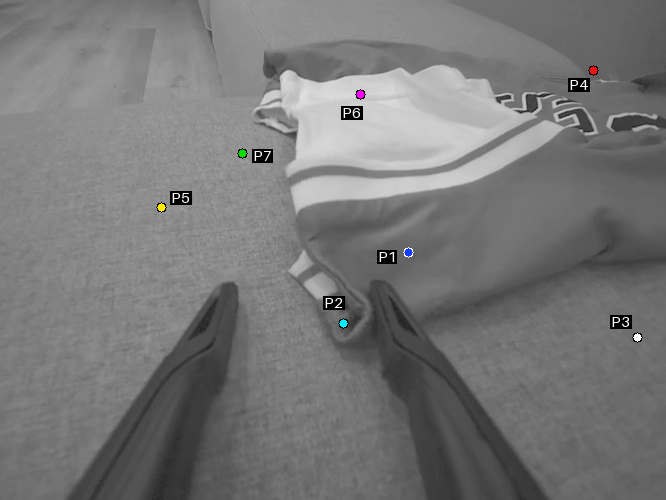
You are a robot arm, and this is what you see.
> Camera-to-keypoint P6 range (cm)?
18.6 centimetres
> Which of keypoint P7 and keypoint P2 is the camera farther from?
Keypoint P7
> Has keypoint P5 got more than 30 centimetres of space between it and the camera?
No
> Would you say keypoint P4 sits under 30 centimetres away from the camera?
No
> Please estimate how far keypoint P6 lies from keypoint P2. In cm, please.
13.6 centimetres
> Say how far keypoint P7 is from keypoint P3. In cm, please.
16.9 centimetres
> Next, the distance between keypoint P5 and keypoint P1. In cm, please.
9.4 centimetres
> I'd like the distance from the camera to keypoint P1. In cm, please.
11.0 centimetres
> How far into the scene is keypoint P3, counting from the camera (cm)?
11.0 centimetres
